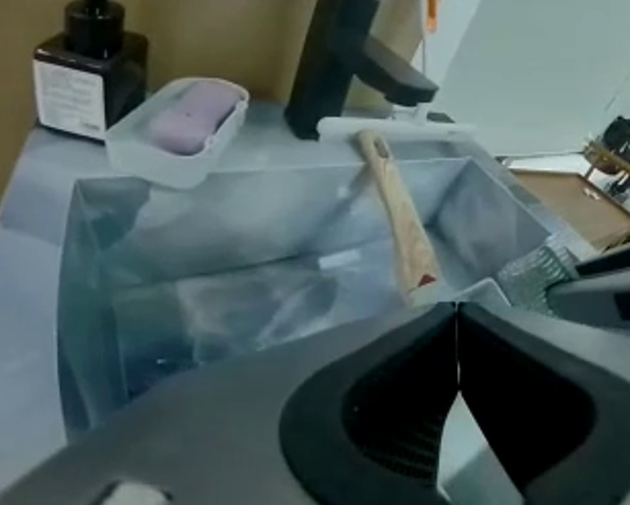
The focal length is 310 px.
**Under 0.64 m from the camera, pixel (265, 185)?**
Yes

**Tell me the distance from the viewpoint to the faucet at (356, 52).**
Roughly 0.20 m

